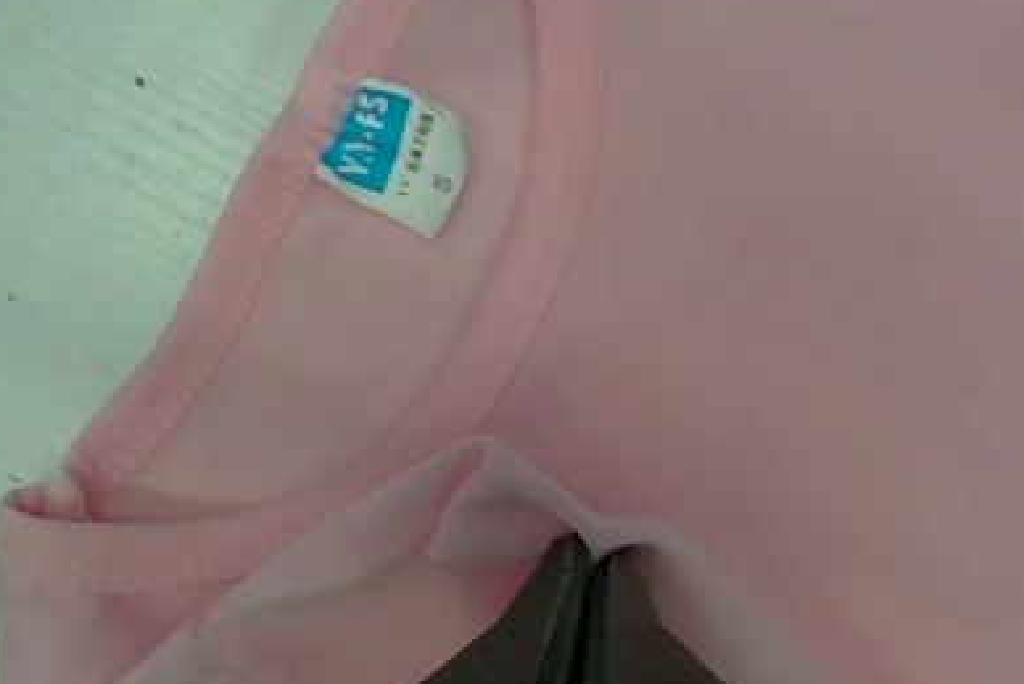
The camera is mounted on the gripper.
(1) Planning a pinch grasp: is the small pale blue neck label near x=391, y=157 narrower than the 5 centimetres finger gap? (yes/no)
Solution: yes
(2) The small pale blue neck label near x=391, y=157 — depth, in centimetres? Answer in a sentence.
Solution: In camera coordinates, the small pale blue neck label near x=391, y=157 has a depth of 21.2 centimetres.
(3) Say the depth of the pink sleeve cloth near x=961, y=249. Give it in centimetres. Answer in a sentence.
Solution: Along the camera's viewing axis, the pink sleeve cloth near x=961, y=249 is 23.9 centimetres out.
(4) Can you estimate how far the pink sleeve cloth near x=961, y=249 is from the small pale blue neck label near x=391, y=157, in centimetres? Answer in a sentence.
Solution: From the small pale blue neck label near x=391, y=157 to the pink sleeve cloth near x=961, y=249 it is 12.9 centimetres.
